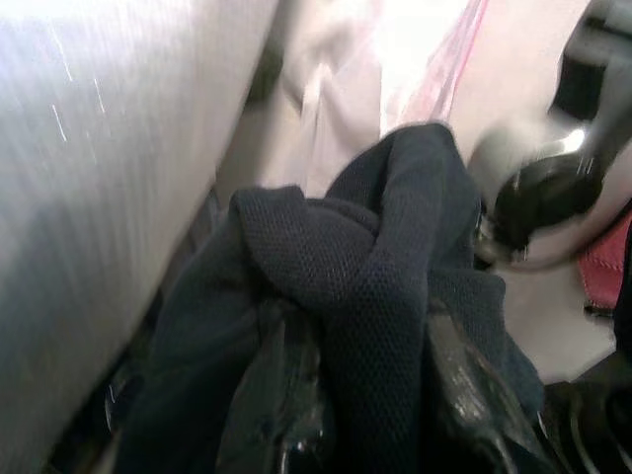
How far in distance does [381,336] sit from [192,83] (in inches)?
6.96

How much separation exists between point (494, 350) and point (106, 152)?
0.471ft

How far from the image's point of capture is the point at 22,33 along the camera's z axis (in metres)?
0.11

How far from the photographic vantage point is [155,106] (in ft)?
0.56

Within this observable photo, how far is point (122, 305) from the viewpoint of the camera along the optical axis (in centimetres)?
20.8

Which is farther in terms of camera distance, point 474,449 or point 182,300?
point 182,300

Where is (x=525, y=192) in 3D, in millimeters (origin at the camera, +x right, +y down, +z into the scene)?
(118, -25, 228)

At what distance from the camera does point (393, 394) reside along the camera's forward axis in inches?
2.37

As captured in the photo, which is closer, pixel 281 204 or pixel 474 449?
pixel 474 449

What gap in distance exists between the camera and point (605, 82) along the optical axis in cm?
21.2

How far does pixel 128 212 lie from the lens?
0.584 ft

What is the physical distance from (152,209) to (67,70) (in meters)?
0.09

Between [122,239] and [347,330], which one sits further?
[122,239]

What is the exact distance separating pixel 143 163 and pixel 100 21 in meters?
0.06

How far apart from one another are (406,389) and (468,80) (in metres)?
0.43

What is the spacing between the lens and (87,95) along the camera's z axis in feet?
0.43

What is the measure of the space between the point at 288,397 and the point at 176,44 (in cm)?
17.0

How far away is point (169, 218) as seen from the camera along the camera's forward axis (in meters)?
0.23

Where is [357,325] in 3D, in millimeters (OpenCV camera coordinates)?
(6, 14, 64)

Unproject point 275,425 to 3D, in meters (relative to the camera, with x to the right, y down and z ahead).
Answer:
(-0.006, 0.026, 0.055)

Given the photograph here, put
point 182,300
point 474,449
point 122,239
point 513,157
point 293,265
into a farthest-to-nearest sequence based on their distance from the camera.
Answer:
point 513,157 → point 122,239 → point 182,300 → point 293,265 → point 474,449

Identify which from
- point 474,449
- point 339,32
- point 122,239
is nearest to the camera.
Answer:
point 474,449

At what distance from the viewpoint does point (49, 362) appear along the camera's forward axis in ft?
0.57
